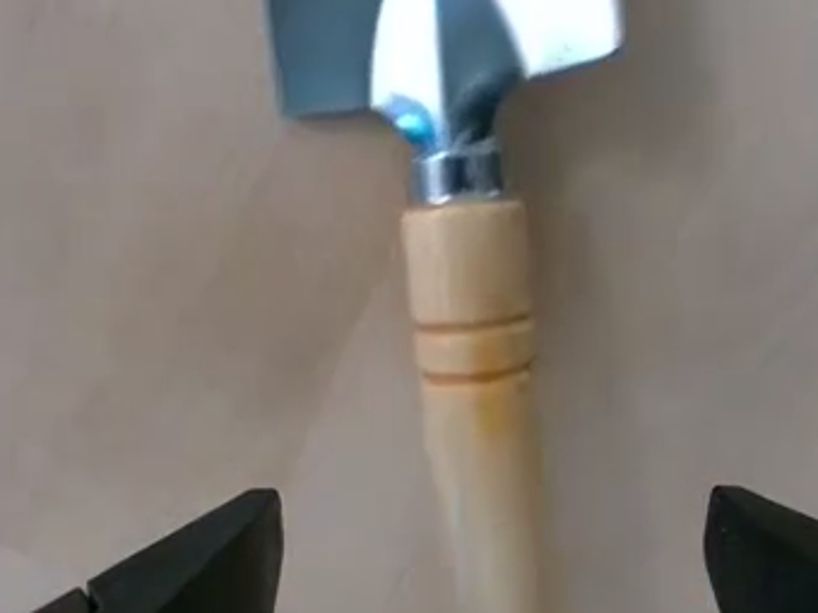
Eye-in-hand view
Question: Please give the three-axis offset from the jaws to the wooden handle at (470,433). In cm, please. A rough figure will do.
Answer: Expressed in the hand's own frame, the displacement to the wooden handle at (470,433) is 0 cm to the left, 1 cm up and 1 cm forward.

